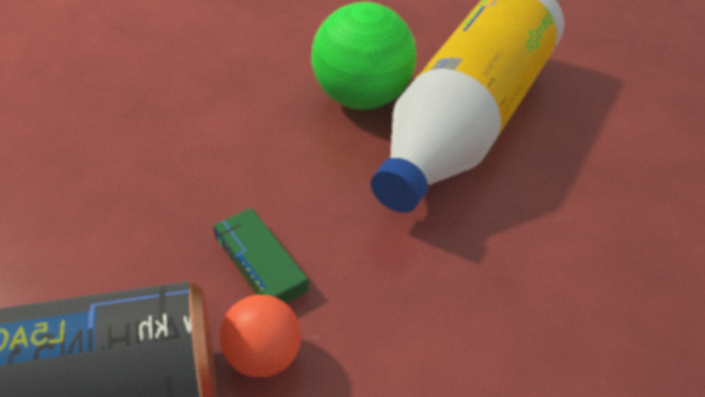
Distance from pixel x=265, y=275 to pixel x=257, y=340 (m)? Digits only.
0.06
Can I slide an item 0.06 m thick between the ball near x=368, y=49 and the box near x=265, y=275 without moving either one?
yes
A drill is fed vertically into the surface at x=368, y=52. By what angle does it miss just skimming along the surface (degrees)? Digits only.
41
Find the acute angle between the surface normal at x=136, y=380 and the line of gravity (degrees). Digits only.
44
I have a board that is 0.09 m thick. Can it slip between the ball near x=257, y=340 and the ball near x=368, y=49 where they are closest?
yes
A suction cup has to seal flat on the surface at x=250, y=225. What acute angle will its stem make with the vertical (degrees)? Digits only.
0
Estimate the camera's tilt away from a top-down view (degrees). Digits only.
42
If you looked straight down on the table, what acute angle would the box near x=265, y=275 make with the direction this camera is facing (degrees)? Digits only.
38
